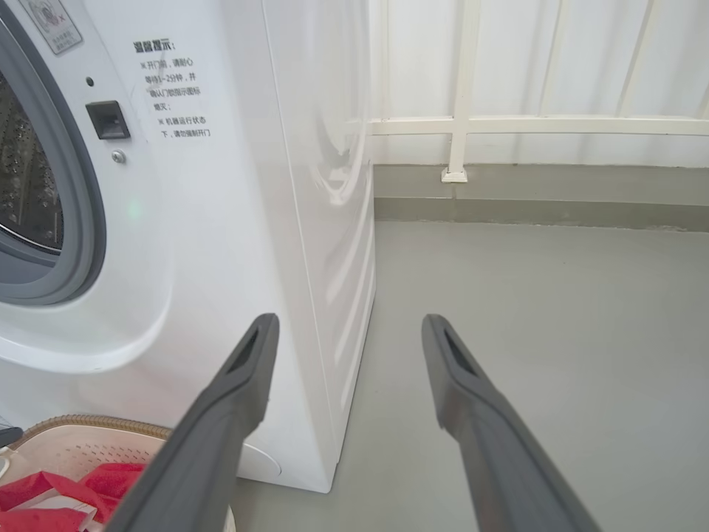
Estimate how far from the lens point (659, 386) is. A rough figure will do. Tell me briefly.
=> Its depth is about 61 cm.
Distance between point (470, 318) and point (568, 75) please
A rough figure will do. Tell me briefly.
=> 81 cm or so.
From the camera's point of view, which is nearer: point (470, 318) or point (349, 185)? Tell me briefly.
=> Pretty sure it's point (349, 185).
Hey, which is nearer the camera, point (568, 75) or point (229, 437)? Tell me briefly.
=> It looks like point (229, 437) is nearer.
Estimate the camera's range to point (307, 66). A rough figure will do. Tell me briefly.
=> 29 cm.
